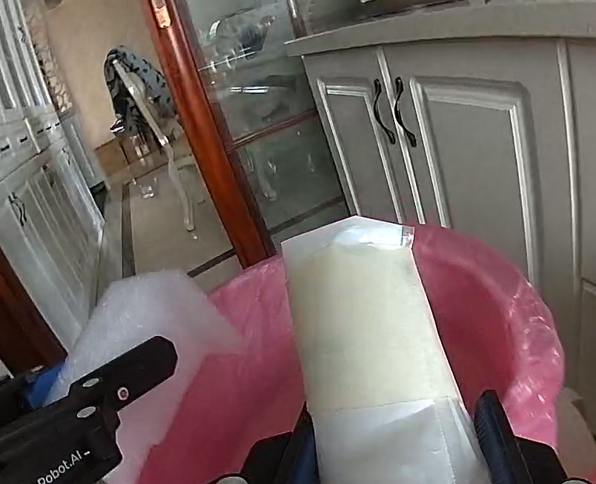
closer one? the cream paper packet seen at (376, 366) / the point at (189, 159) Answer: the cream paper packet seen at (376, 366)
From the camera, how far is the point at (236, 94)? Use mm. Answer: 1232 millimetres
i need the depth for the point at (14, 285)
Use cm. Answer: 112.9 centimetres
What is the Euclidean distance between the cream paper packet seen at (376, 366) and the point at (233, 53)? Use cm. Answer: 123.5 centimetres
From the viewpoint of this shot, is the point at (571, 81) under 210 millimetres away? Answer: no
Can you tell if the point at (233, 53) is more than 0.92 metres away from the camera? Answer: yes
